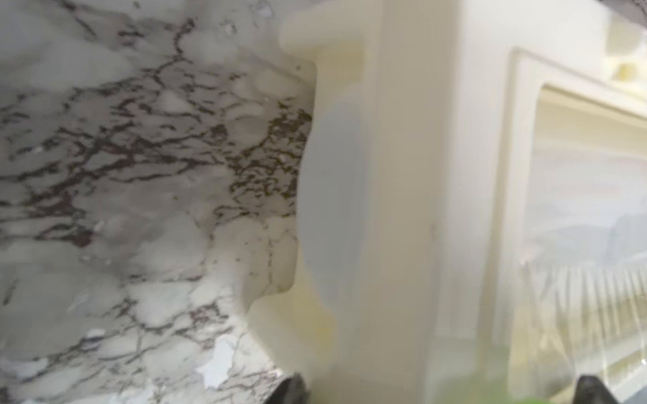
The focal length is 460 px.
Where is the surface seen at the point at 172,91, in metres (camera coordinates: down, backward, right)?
(-0.026, -0.123, -0.036)

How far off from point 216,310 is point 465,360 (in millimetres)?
83

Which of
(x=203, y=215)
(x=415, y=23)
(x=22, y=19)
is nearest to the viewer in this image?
(x=415, y=23)

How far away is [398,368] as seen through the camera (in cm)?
7.2

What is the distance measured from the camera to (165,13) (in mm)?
118

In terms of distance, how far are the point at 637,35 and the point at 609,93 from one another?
0.014 meters

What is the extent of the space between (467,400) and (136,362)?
0.287ft

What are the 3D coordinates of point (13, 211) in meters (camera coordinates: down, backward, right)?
(0.001, -0.113, -0.061)

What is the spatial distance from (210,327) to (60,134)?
0.058 metres

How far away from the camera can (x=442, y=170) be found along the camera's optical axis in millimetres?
63

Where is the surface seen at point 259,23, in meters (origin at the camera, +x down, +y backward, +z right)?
(-0.046, -0.129, -0.017)

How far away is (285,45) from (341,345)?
0.082m

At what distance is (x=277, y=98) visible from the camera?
136mm

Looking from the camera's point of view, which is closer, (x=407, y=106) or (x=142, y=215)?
(x=407, y=106)

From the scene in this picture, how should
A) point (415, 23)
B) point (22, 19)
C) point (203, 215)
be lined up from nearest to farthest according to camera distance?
point (415, 23) → point (22, 19) → point (203, 215)

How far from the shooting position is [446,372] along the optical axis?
0.069m

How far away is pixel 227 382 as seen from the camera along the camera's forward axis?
14.3 centimetres

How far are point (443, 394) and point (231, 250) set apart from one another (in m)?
0.080

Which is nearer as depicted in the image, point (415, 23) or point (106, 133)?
point (415, 23)

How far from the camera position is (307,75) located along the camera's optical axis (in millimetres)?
139

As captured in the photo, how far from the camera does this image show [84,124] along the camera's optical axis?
116 millimetres

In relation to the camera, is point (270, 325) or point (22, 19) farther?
point (270, 325)

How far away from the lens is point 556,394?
93mm
